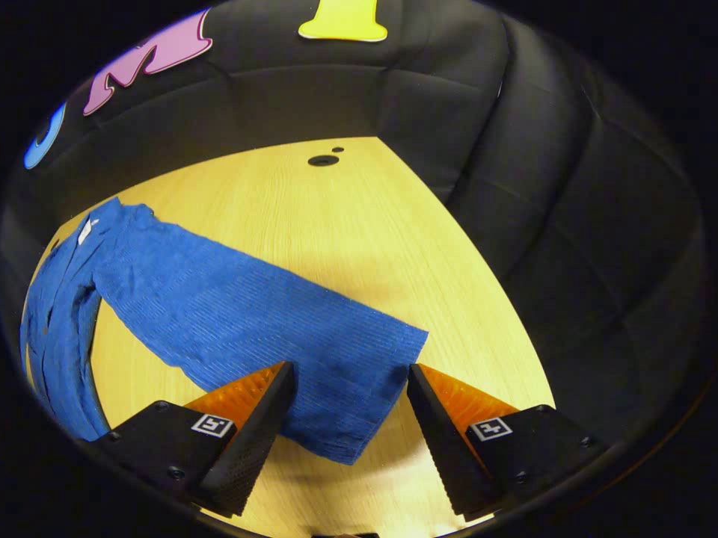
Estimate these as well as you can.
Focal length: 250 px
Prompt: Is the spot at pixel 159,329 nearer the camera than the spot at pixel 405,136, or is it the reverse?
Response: That's the spot at pixel 159,329.

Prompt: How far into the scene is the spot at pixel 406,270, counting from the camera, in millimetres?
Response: Estimated at 210 mm.

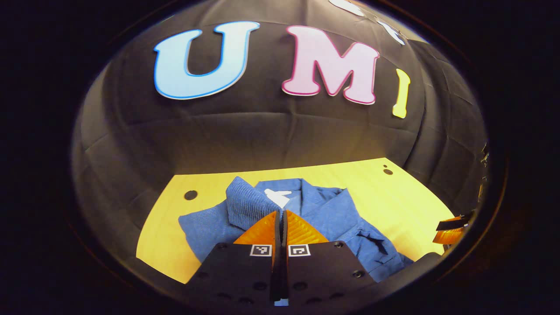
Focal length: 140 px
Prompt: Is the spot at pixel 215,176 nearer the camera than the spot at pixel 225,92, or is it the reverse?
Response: That's the spot at pixel 225,92.

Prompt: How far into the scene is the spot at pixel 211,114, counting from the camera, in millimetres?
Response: Estimated at 357 mm.

